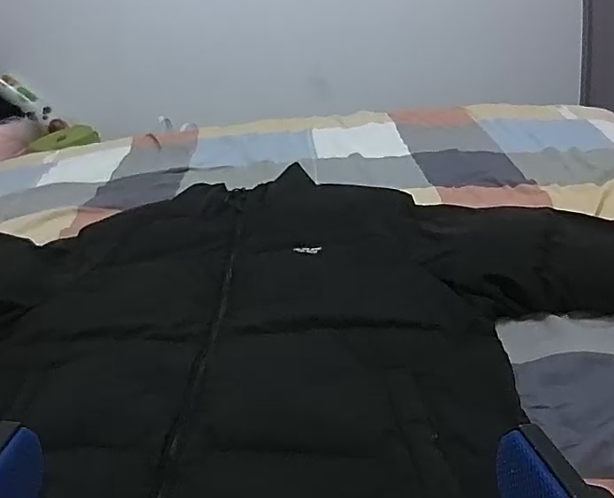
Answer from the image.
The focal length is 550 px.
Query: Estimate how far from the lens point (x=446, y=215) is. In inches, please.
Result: Maybe 27.4 in.
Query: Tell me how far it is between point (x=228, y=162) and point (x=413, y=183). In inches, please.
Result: About 14.9 in apart.
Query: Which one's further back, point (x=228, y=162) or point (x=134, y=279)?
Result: The farther one is point (x=228, y=162).
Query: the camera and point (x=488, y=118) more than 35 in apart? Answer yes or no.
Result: Yes
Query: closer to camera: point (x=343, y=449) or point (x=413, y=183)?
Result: Going with point (x=343, y=449).
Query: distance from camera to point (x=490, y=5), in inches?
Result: 74.4 in from the camera.
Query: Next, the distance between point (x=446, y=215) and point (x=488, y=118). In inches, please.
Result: Approximately 20.5 in.
